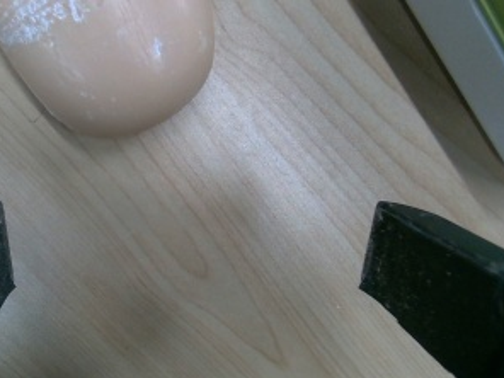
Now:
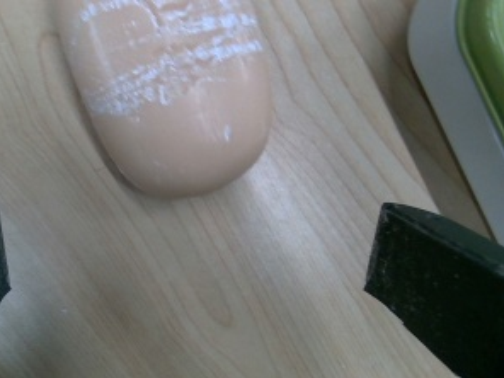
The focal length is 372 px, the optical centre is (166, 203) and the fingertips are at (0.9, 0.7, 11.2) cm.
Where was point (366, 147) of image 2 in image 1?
[335, 58]
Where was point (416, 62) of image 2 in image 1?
out of view
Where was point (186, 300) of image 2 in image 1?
[154, 253]
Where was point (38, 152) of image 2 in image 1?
out of view
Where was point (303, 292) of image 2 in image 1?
[283, 229]
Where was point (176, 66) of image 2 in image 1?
out of view
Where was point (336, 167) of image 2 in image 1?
[302, 85]
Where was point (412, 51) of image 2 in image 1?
out of view
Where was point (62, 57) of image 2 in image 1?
out of view
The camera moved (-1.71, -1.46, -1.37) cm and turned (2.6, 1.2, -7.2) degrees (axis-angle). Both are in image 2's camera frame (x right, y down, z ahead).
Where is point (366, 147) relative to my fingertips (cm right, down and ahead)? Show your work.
Same point in image 1: (335, 58)
Lens distortion: small
Without the rotation = (335, 58) rotated by (-2.6, -1.2, 7.2) degrees = (339, 99)
Disparity in y = 99 - 147 = -48 px
Pixels from centre = 99 - 203 = -104 px
Depth = (focal length * move down - pixels from centre * move ahead) / disparity = (372 * (-1.46) - (-104) * (-1.37)) / (-48) = (-543.12 - 142.48) / (-48) = -685.6 / (-48) = 14.3 cm
Right of the camera = (x - centre x) * depth / focal length = (366 - 166) * 14.3 / 372 = 7.7 cm
Down from the camera = (y - centre y) * depth / focal length = (147 - 203) * 14.3 / 372 = -2.2 cm
Offset = (right, down, depth) - fingertips = (7.7, -2.2, 14.3) - (0.9, 0.7, 11.2) = (6.8, -2.9, 3.1) cm
Would closing now pinch that exact spot? no
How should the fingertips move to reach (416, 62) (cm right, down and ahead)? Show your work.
Same point in image 1: out of view, so can't triangulate
Estimated depth ≈ 12.8 cm
Right of the camera = (x - centre x) * depth / focal length = (416 - 166) * 12.8 / 372 = 8.6 cm
Down from the camera = (y - centre y) * depth / focal length = (62 - 203) * 12.8 / 372 = -4.9 cm
Offset = (right, down, depth) - fingertips = (8.6, -4.9, 12.8) - (0.9, 0.7, 11.2) = (7.7, -5.6, 1.6) cm
Would closing now pinch that exact spot? no
